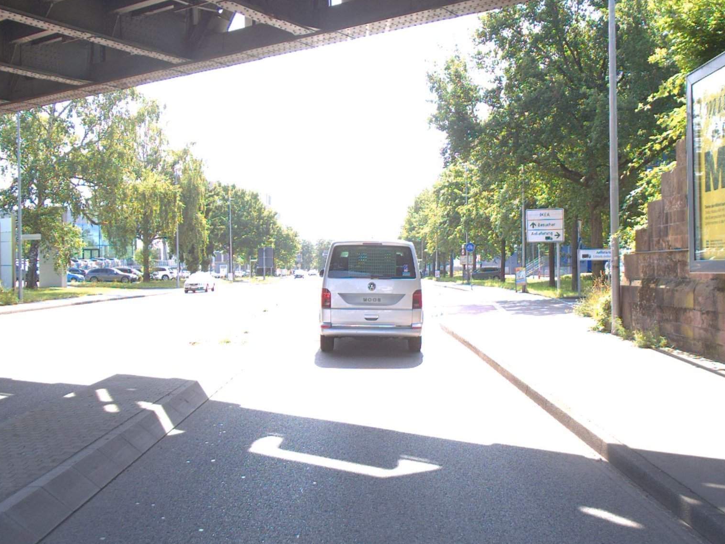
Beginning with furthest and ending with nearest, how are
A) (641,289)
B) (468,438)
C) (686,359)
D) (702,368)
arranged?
1. (641,289)
2. (686,359)
3. (702,368)
4. (468,438)

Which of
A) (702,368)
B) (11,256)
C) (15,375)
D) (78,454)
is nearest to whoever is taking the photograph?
(78,454)

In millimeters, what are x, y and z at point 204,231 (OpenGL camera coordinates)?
(-16270, 3992, -80489)

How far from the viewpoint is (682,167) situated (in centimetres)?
1152

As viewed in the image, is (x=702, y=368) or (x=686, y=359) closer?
(x=702, y=368)

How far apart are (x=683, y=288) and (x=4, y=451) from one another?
33.1 ft

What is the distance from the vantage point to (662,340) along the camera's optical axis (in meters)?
13.1

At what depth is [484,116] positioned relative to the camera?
1510 inches

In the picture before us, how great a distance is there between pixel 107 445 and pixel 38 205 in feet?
165

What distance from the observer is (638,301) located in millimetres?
14098

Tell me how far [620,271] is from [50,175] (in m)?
42.8

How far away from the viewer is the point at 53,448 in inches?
234

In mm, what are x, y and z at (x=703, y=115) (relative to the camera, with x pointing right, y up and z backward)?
(4854, 2125, -10839)

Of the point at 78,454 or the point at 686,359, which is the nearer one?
the point at 78,454

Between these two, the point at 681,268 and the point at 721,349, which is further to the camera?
the point at 681,268

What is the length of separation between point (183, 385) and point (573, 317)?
13896mm

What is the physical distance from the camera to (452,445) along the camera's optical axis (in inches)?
266

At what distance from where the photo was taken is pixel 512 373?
1055cm

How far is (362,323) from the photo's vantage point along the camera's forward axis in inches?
501

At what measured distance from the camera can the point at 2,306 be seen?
117 feet

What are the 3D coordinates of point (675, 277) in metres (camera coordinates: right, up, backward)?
(5.18, -0.09, -12.67)

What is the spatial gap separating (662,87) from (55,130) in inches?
1812

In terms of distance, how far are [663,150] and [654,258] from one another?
1.84 m
